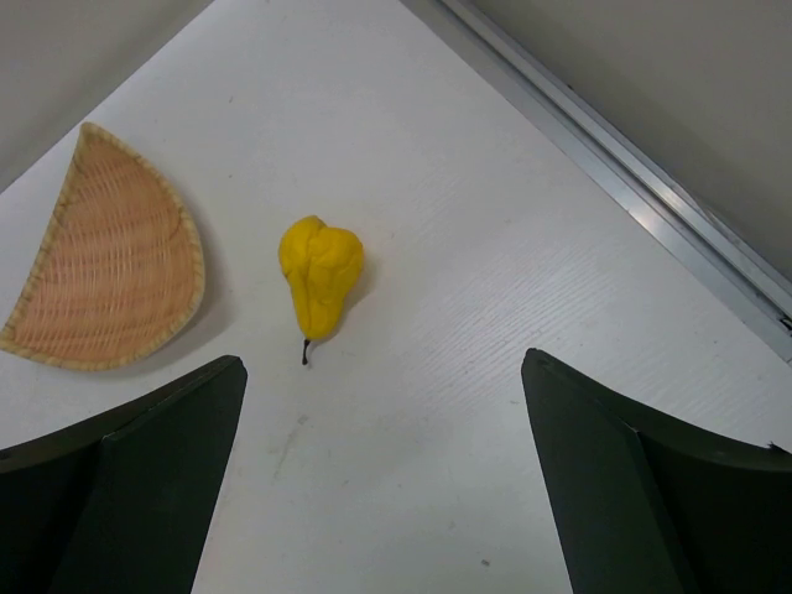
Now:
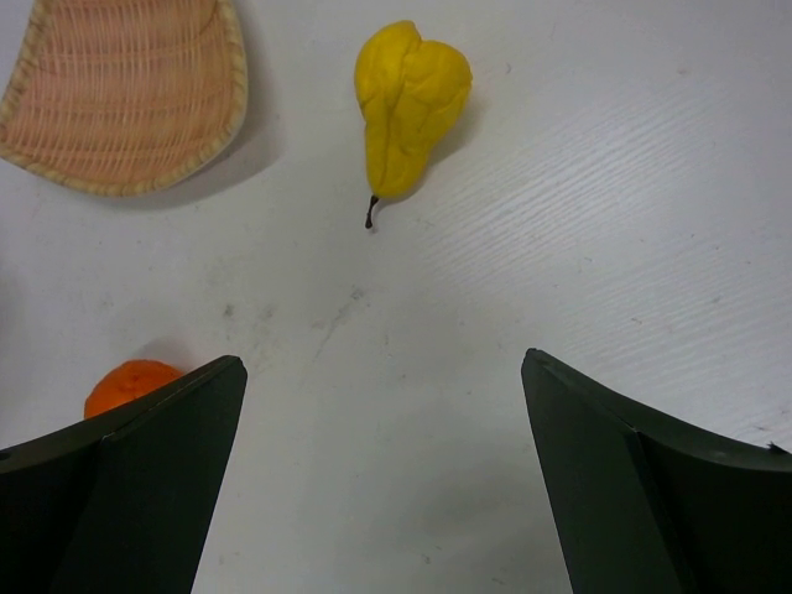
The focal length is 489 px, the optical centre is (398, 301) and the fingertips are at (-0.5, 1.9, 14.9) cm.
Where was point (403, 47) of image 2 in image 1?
[307, 235]
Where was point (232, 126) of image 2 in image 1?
[193, 303]
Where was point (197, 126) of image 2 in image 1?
[168, 306]
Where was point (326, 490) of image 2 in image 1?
out of view
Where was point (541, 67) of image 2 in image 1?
[414, 231]
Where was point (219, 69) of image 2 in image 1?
[184, 263]
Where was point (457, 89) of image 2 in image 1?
[350, 256]
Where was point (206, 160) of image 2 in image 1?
[175, 331]
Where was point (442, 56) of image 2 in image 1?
[335, 235]
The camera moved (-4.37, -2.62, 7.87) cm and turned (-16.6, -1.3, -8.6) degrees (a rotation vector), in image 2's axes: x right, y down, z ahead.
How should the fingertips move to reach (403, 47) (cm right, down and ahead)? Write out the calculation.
In image 1: (307, 235)
Lens distortion: small
Without the rotation = (307, 235) rotated by (16.6, 1.3, 8.6) degrees = (334, 68)
Disparity in x = 334 - 403 = -69 px
Pixels from centre = 334 - 398 = -64 px
Depth = (focal length × move right - pixels from centre × move ahead) / disparity = (489 × (-4.37) - (-64) × 7.87) / (-69) = (-2136.93 - (-503.68)) / (-69) = -1633.25 / (-69) = 23.7 cm
Right of the camera = (x - centre x) × depth / focal length = (403 - 398) × 23.7 / 489 = 0.2 cm
Down from the camera = (y - centre y) × depth / focal length = (47 - 301) × 23.7 / 489 = -12.3 cm
From the fingertips = (right, down, depth) - fingertips = (0.2, -12.3, 23.7) - (-0.5, 1.9, 14.9) = (0.7, -14.2, 8.8) cm
Between the fingers? no
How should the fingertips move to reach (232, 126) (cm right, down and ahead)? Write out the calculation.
In image 1: (193, 303)
Lens distortion: small
Without the rotation = (193, 303) rotated by (16.6, 1.3, 8.6) degrees = (209, 127)
Disparity in x = 209 - 232 = -23 px
Pixels from centre = 209 - 398 = -189 px
Depth = (focal length × move right - pixels from centre × move ahead) / disparity = (489 × (-4.37) - (-189) × 7.87) / (-23) = (-2136.93 - (-1487.43)) / (-23) = -649.5 / (-23) = 28.2 cm
Right of the camera = (x - centre x) × depth / focal length = (232 - 398) × 28.2 / 489 = -9.6 cm
Down from the camera = (y - centre y) × depth / focal length = (126 - 301) × 28.2 / 489 = -10.1 cm
From the fingertips = (right, down, depth) - fingertips = (-9.6, -10.1, 28.2) - (-0.5, 1.9, 14.9) = (-9.1, -12.0, 13.3) cm
Between the fingers? no
